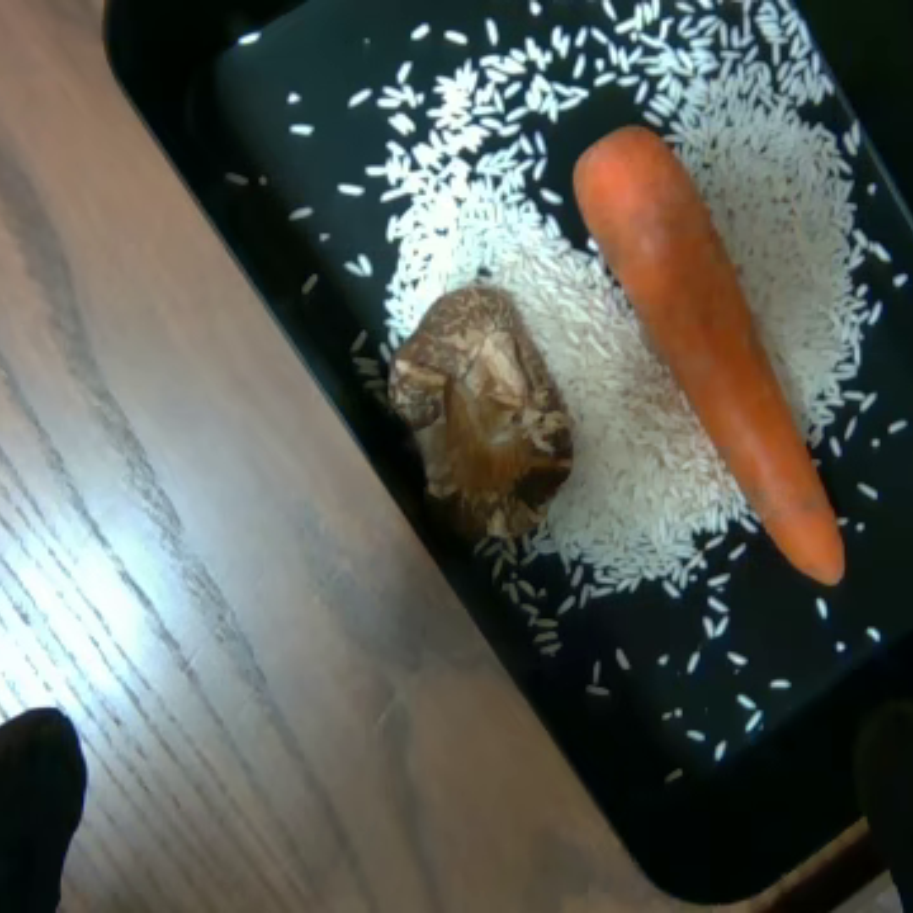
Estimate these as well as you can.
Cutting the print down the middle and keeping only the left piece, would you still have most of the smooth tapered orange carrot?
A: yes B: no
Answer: B
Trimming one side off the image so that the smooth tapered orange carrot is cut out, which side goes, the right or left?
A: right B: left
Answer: A
